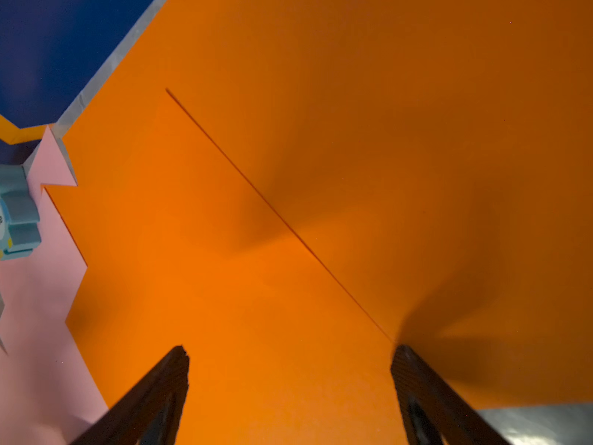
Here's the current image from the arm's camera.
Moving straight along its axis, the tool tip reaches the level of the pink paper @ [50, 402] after 8.4 centimetres.
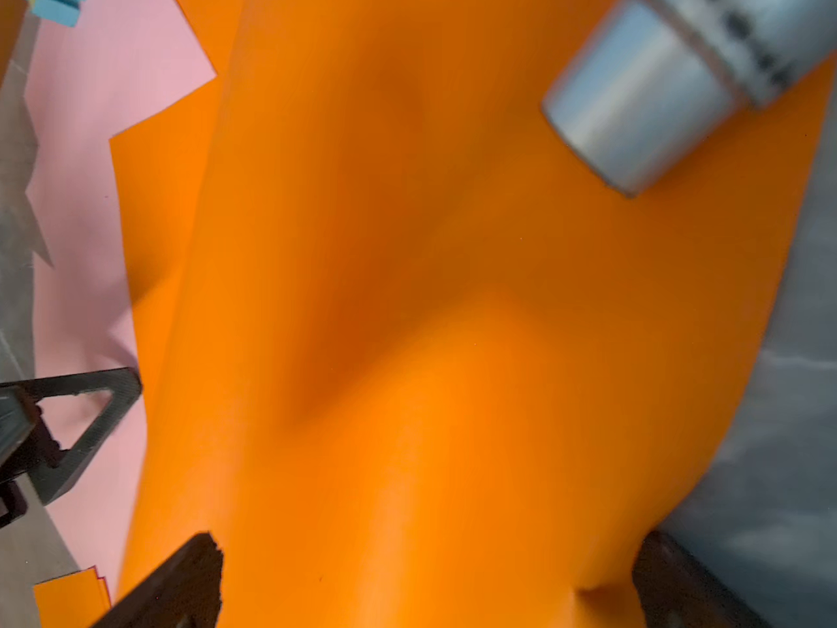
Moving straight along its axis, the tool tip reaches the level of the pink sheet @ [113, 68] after 18.9 centimetres.
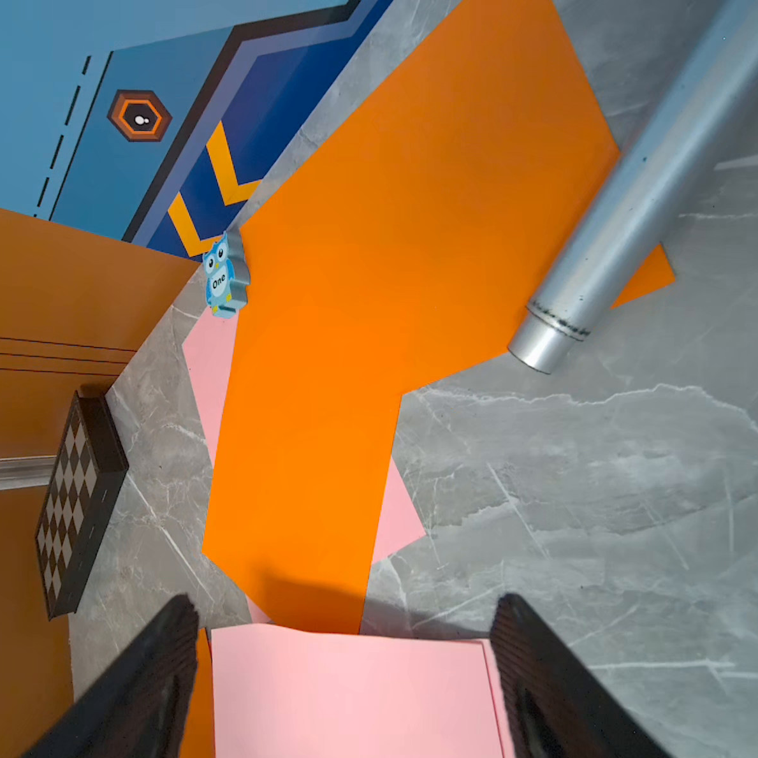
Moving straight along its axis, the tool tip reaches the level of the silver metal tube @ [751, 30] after 12.9 centimetres.
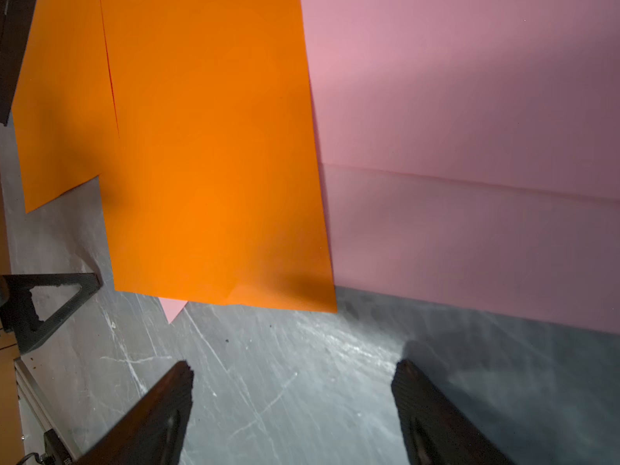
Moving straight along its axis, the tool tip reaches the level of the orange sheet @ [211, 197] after 7.7 centimetres.
